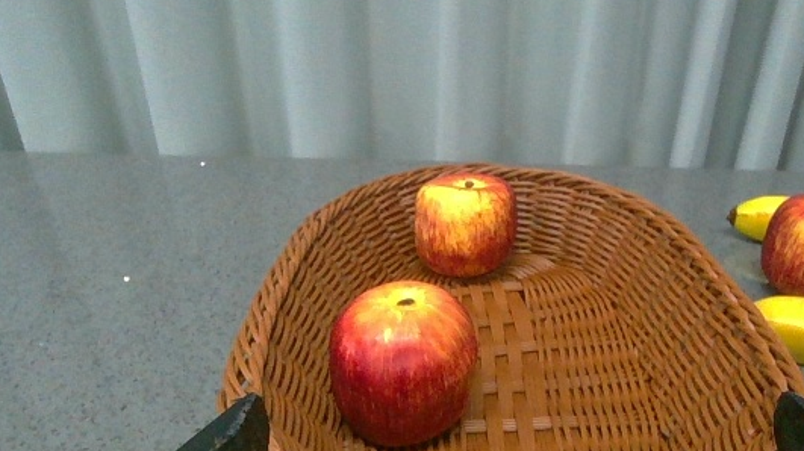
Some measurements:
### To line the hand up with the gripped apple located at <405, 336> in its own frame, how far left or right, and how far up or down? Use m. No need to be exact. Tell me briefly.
You'd move 0.03 meters to the left and 0.08 meters down.

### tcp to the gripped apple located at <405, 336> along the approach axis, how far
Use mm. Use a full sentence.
The gripped apple located at <405, 336> lies ahead of the gripper tips, along the gripper axis, by 133 millimeters.

